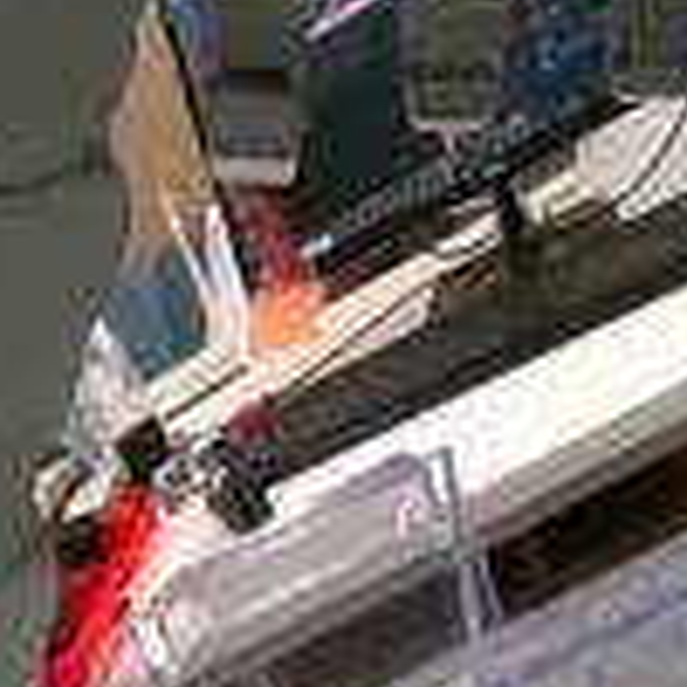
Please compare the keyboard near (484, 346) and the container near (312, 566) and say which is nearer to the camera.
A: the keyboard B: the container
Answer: B
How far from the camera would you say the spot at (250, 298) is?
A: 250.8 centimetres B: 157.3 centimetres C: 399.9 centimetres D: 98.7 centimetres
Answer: D
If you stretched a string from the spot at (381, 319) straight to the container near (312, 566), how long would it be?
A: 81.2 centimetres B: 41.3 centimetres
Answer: A
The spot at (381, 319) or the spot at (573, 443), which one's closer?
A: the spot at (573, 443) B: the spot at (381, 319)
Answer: A
